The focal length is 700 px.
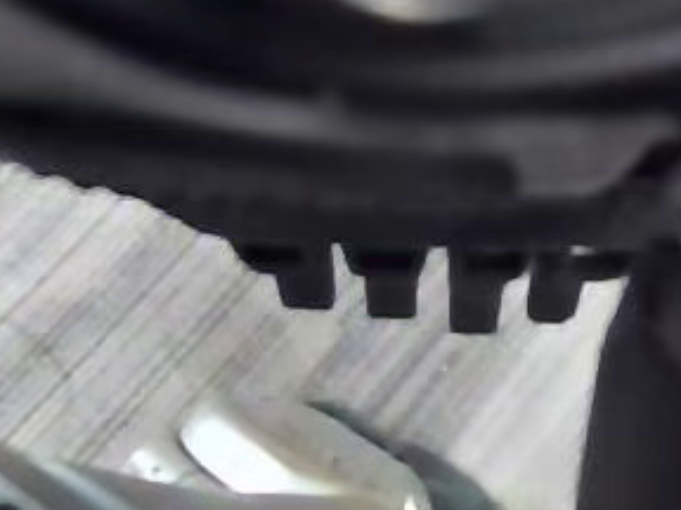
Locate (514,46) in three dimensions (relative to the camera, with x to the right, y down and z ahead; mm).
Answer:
(12, -14, 48)

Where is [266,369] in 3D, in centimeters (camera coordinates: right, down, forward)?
(-6.3, 9.9, 60.7)

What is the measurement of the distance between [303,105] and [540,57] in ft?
0.055

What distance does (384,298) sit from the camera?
12.0 centimetres

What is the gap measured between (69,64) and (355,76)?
19 millimetres

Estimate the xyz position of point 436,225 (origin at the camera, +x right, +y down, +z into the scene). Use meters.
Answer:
(0.010, -0.003, 0.071)

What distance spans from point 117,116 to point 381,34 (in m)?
0.021

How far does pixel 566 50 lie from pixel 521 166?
1.0 cm

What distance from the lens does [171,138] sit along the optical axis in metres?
0.057

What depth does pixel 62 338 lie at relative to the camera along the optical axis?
2.014 feet

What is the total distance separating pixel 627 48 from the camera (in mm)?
46

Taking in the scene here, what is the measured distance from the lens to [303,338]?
0.608 meters

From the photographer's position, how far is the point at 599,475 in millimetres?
64

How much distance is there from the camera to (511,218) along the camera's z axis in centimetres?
6.5

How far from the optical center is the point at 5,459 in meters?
0.088

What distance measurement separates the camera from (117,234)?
0.618m

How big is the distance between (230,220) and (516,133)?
3.3 centimetres
